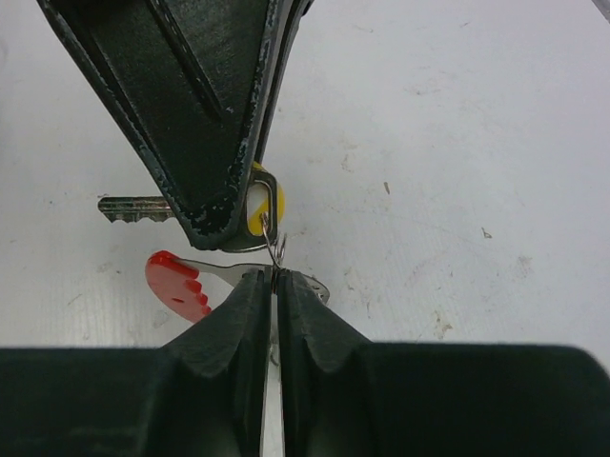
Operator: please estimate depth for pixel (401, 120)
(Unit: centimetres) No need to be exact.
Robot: 41 cm.
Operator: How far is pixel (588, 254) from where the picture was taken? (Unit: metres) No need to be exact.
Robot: 0.37 m.
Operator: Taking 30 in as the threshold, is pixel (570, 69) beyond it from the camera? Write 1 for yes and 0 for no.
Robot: 0
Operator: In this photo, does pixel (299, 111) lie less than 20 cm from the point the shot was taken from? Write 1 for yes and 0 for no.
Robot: 0
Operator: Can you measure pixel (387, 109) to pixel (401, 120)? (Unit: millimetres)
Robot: 18 mm.
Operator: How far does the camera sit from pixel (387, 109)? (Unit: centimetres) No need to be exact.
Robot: 41 cm.
